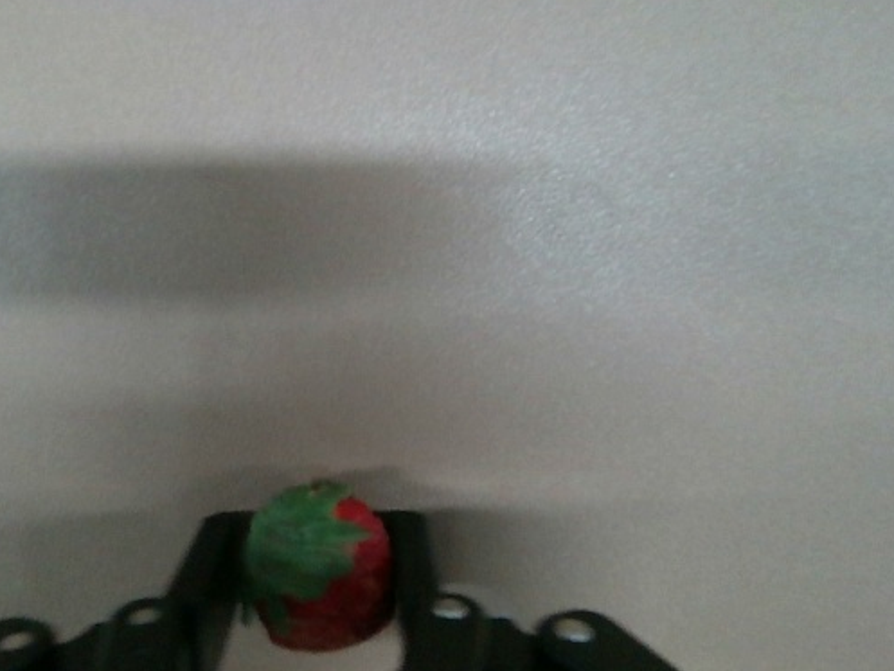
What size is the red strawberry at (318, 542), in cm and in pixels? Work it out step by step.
Real size ≈ 3.1 cm
Endpoints: (318, 481), (318, 650)
Size in pixels = 650 - 481 = 169 px
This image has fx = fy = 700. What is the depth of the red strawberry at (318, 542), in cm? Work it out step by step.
Distance = focal length * real size / size in pixels = 700 * 3.1 / 169 = 12.8 cm
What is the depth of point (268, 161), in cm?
14.2
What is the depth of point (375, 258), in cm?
14.5
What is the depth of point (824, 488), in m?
0.15
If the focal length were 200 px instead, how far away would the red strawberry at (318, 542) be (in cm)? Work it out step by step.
Distance = focal length * real size / size in pixels = 200 * 3.1 / 169 = 3.7 cm
